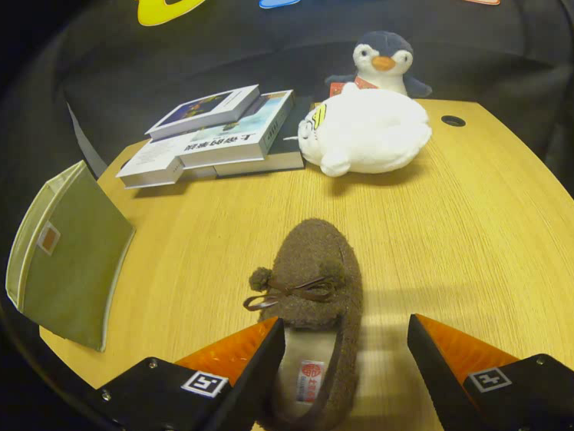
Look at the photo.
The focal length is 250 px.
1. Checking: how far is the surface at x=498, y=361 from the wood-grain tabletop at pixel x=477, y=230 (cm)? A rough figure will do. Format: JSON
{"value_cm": 23}
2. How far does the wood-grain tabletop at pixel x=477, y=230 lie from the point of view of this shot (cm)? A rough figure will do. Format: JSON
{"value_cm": 24}
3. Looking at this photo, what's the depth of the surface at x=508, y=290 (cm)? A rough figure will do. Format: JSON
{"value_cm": 18}
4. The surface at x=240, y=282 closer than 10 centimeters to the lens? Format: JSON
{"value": false}
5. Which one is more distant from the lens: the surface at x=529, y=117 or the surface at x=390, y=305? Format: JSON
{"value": "surface at x=529, y=117"}
